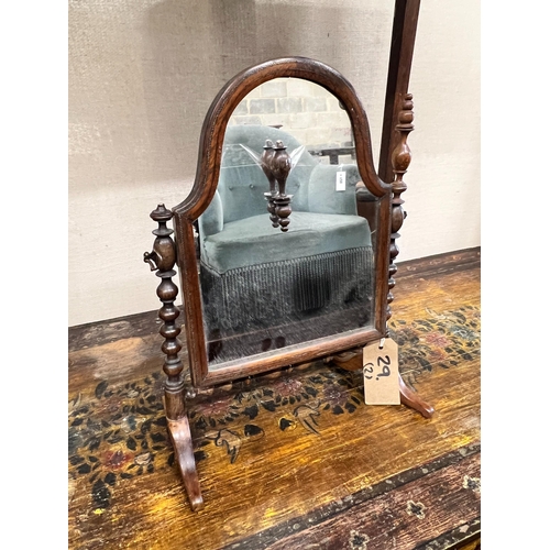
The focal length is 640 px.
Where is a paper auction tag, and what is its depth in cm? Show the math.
Position in the image: (381, 373)
Endpoints: (380, 340), (382, 404)
Size in pixels = √((382 − 380)² + (404 − 340)²) = 64 px
Physical size ≈ 7.8 cm
Depth = focal length × physical size ÷ size in pixels = 640 × 7.8 ÷ 64 = 78.0 cm
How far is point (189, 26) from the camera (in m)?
0.899
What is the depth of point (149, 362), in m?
0.894
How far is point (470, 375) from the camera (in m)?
0.855
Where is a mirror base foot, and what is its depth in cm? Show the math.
Position in the image: (404, 389)
Endpoints: (337, 353), (433, 411)
Size in pixels = √((433 − 337)² + (411 − 353)²) = 112 px
Physical size ≈ 14.8 cm
Depth = focal length × physical size ÷ size in pixels = 640 × 14.8 ÷ 112 = 84.6 cm
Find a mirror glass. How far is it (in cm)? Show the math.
Position in the image: (286, 228)
Endpoints: (273, 351), (301, 80)
Size in pixels = √((301 − 273)² + (351 − 80)²) = 272 px
Physical size ≈ 29.1 cm
Depth = focal length × physical size ÷ size in pixels = 640 × 29.1 ÷ 272 = 68.5 cm
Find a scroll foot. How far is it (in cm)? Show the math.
Position in the image: (186, 460)
Endpoints: (177, 420), (198, 509)
Size in pixels = √((198 − 177)² + (509 − 420)²) = 91 px
Physical size ≈ 9.9 cm
Depth = focal length × physical size ÷ size in pixels = 640 × 9.9 ÷ 91 = 69.6 cm
